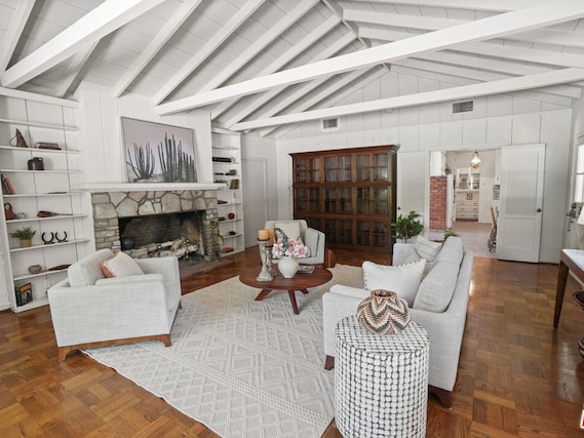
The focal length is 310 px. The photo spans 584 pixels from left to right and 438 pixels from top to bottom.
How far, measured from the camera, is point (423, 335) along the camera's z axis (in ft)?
5.31

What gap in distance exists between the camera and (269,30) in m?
4.05

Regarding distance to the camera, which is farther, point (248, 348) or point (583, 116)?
point (583, 116)

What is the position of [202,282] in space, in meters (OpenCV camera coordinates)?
(-1.30, 0.93, 4.60)

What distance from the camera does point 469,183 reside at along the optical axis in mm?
10663

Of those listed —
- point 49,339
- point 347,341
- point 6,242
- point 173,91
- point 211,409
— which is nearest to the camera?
point 347,341

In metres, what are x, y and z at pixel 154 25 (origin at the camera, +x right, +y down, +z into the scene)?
(-1.48, -2.10, 3.41)

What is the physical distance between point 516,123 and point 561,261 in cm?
341

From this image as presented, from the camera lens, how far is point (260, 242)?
3.50m

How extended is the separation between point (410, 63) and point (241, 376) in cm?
541

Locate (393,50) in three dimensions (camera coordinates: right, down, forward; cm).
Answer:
(97, -160, 292)

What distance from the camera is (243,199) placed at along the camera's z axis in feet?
23.3

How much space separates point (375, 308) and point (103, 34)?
113 inches

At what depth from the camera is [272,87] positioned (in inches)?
148

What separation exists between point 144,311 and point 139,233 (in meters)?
2.97

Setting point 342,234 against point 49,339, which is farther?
point 342,234

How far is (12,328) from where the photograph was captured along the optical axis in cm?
327

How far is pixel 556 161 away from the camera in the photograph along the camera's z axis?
4890mm

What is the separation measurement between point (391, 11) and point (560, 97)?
319 cm

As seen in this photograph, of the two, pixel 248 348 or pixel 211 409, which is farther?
pixel 248 348

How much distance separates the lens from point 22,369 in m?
2.51

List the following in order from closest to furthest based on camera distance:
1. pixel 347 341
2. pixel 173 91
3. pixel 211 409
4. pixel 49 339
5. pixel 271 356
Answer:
pixel 347 341
pixel 211 409
pixel 271 356
pixel 49 339
pixel 173 91

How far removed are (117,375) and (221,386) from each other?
0.83 m
